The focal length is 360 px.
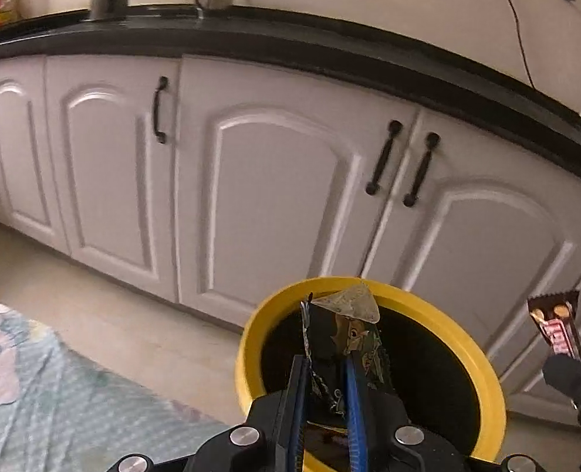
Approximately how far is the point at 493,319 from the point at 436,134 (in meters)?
0.38

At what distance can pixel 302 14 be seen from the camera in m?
0.94

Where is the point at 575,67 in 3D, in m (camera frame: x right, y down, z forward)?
(0.792, -0.530, 0.716)

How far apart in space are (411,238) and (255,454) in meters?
0.56

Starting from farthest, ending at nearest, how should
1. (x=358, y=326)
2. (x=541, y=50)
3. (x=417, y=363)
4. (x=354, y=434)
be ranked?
(x=541, y=50) > (x=417, y=363) > (x=358, y=326) > (x=354, y=434)

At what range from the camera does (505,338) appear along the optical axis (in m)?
0.62

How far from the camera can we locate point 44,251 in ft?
3.50

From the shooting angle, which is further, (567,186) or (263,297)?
(263,297)

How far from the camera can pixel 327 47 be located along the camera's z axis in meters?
0.45

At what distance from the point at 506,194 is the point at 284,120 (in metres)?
0.37

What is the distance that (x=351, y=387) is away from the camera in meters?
0.10

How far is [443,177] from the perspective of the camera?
0.52 m

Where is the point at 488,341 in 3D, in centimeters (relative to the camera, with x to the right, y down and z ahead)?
(40.7, 21.0, 64.1)

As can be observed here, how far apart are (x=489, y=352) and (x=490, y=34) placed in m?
0.84

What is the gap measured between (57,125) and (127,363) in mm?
621

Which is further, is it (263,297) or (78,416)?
(263,297)

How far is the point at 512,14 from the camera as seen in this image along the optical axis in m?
0.72

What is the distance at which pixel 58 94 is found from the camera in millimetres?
657

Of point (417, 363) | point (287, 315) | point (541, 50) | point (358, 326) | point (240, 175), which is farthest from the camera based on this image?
point (541, 50)

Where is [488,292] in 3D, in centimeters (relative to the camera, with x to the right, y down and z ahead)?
(36.2, 9.6, 58.7)

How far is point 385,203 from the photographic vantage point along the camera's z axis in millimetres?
574

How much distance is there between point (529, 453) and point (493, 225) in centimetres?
72.4

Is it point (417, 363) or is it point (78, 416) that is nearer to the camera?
point (78, 416)
